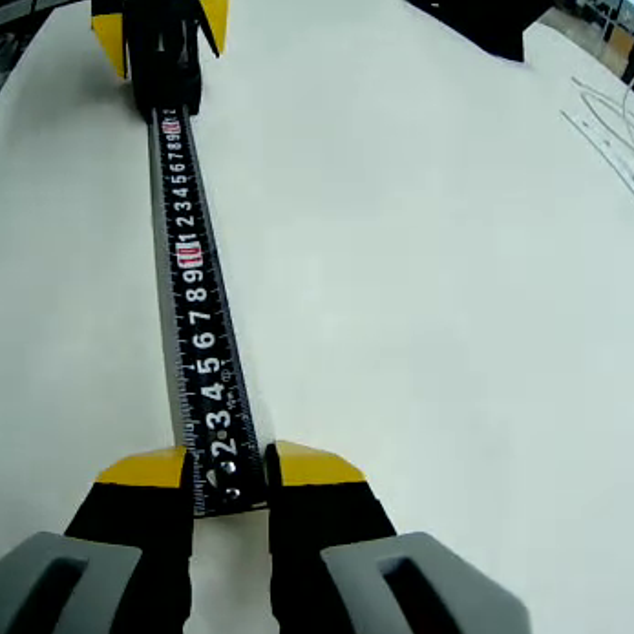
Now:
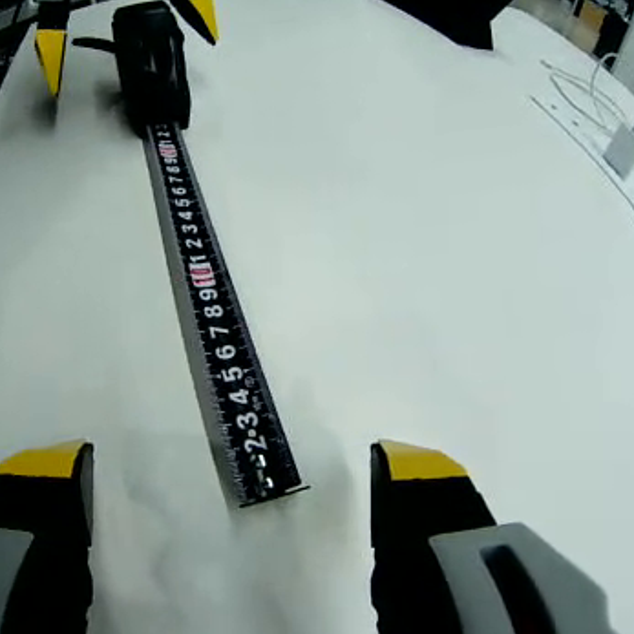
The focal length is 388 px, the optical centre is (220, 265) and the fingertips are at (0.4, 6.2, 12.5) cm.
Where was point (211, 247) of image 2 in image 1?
[202, 225]
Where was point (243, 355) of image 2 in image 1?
[223, 345]
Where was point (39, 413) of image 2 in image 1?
[10, 401]
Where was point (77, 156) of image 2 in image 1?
[81, 137]
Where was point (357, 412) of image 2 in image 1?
[350, 422]
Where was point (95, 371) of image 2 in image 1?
[70, 356]
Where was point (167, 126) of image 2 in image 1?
[174, 110]
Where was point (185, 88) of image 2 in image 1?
[196, 70]
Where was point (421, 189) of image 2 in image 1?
[441, 195]
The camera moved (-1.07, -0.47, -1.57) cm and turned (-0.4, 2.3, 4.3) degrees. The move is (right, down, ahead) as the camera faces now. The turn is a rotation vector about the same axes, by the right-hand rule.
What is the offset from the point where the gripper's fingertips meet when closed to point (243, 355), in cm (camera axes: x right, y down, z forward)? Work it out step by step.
In image 1: (223, 345)
Lens distortion: small
With the camera's turn undone = (223, 345) rotated by (0.4, -2.3, -4.3) degrees = (213, 342)
Disparity in x = 213 - 243 = -30 px
Pixels from centre = 213 - 220 = -7 px
Depth = (focal length * move right - pixels from centre * move ahead) / disparity = (388 * (-1.07) - (-7) * (-1.57)) / (-30) = (-415.16 - 10.99) / (-30) = -426.15 / (-30) = 14.2 cm
Right of the camera = (x - centre x) * depth / focal length = (243 - 220) * 14.2 / 388 = 0.8 cm
Down from the camera = (y - centre y) * depth / focal length = (355 - 265) * 14.2 / 388 = 3.3 cm
Offset = (right, down, depth) - fingertips = (0.8, 3.3, 14.2) - (0.4, 6.2, 12.5) = (0.4, -2.9, 1.7) cm
Between the fingers? no
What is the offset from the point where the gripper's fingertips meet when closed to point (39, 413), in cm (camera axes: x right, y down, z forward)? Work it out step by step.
In image 1: (10, 401)
Lens distortion: too large to triangulate
Estimated depth: about 15.3 cm
Right of the camera: about -8.2 cm
Down from the camera: about 6.7 cm
Offset = (right, down, depth) - fingertips = (-8.2, 6.7, 15.3) - (0.4, 6.2, 12.5) = (-8.6, 0.5, 2.8) cm
Between the fingers? no
